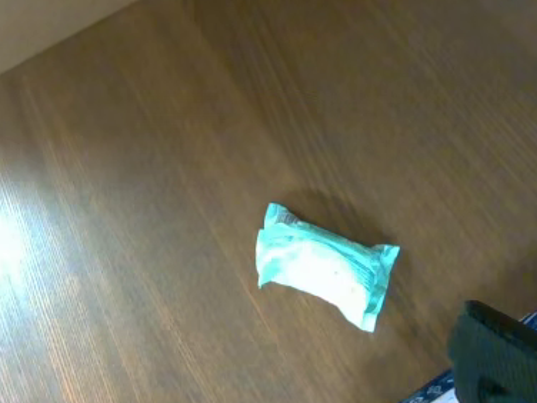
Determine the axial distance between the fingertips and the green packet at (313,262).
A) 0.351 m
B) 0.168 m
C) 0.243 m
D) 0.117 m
C)
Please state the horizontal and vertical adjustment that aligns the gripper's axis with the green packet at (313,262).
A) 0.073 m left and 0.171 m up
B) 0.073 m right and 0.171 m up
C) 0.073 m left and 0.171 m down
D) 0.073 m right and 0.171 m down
D)
